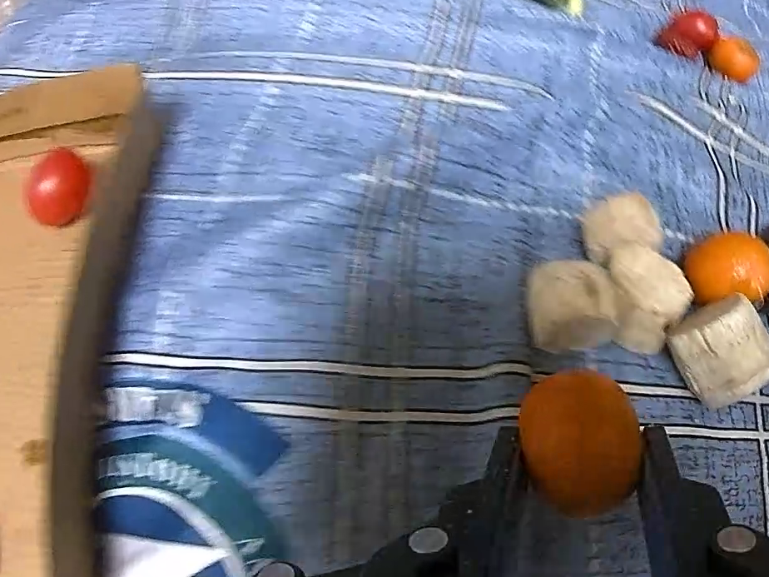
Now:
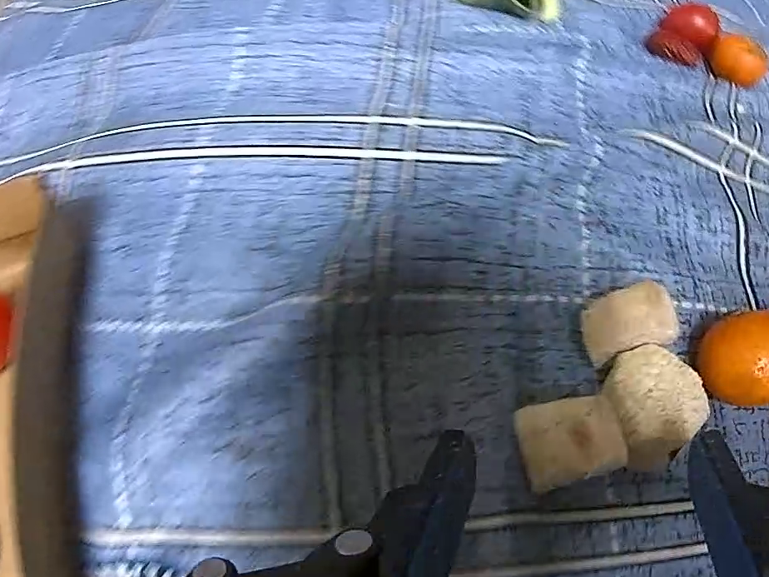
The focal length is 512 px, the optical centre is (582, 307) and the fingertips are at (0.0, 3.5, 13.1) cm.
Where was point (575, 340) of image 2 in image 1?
[575, 246]
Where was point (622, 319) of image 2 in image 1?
[618, 217]
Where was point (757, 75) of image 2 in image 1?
[749, 72]
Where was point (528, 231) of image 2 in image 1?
[542, 159]
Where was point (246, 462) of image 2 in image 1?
[285, 305]
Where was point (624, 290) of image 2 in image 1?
[621, 198]
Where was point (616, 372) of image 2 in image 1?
[610, 263]
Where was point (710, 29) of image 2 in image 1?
[710, 32]
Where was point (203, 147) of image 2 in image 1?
[277, 74]
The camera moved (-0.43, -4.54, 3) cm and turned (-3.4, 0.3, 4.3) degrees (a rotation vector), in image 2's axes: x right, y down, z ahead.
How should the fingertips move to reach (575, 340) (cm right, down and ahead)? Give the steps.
In image 1: (575, 246)
Lens distortion: small
Without the rotation = (575, 246) rotated by (3.4, -0.3, -4.3) degrees = (567, 216)
Disparity in y = 216 - 340 = -124 px
Pixels from centre = 216 - 307 = -91 px
Depth = (focal length * move down - pixels from centre * move ahead) / disparity = (512 * (-4.54) - (-91) * 3) / (-124) = (-2324.48 - (-273)) / (-124) = -2051.48 / (-124) = 16.5 cm
Right of the camera = (x - centre x) * depth / focal length = (575 - 582) * 16.5 / 512 = -0.2 cm
Down from the camera = (y - centre y) * depth / focal length = (340 - 307) * 16.5 / 512 = 1.1 cm
Offset = (right, down, depth) - fingertips = (-0.2, 1.1, 16.5) - (0.0, 3.5, 13.1) = (-0.2, -2.4, 3.4) cm
Would the fingertips close on that exact spot? no
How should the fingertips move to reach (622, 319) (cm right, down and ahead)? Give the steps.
In image 1: (618, 217)
Lens distortion: small
Without the rotation = (618, 217) rotated by (3.4, -0.3, -4.3) degrees = (608, 183)
Disparity in y = 183 - 319 = -136 px
Pixels from centre = 183 - 307 = -124 px
Depth = (focal length * move down - pixels from centre * move ahead) / disparity = (512 * (-4.54) - (-124) * 3) / (-136) = (-2324.48 - (-372)) / (-136) = -1952.48 / (-136) = 14.4 cm
Right of the camera = (x - centre x) * depth / focal length = (622 - 582) * 14.4 / 512 = 1.1 cm
Down from the camera = (y - centre y) * depth / focal length = (319 - 307) * 14.4 / 512 = 0.3 cm
Offset = (right, down, depth) - fingertips = (1.1, 0.3, 14.4) - (0.0, 3.5, 13.1) = (1.1, -3.2, 1.3) cm
Would the fingertips close on that exact spot? no
